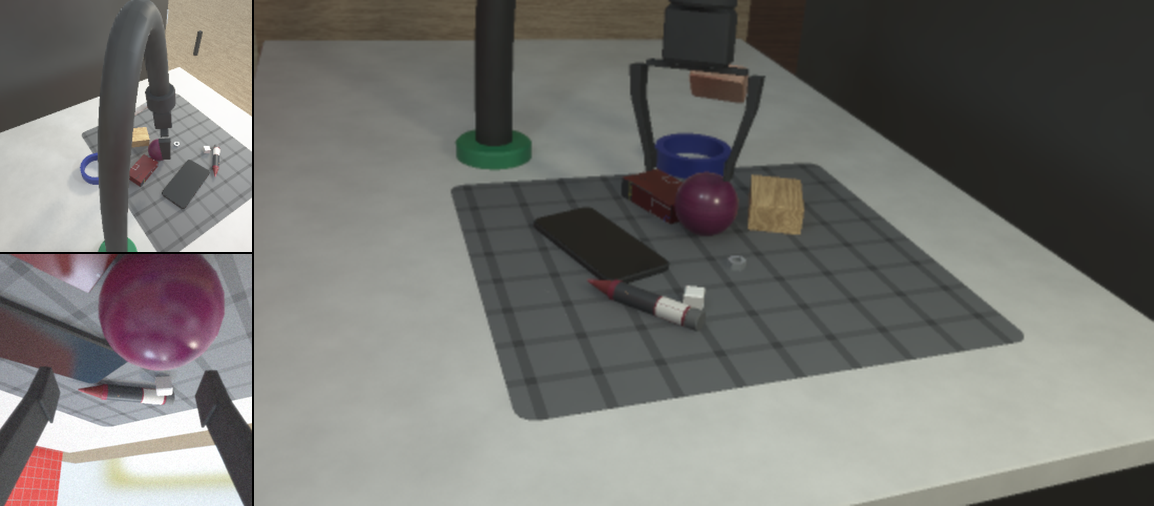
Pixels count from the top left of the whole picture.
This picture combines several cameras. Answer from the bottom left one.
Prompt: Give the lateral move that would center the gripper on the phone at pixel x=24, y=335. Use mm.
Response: 83 millimetres left

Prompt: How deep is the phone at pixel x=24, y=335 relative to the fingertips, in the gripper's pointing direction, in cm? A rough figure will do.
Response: 6 centimetres

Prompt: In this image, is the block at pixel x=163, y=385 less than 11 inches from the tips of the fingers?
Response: yes

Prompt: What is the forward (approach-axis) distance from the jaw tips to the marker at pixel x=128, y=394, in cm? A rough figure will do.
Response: 8 centimetres

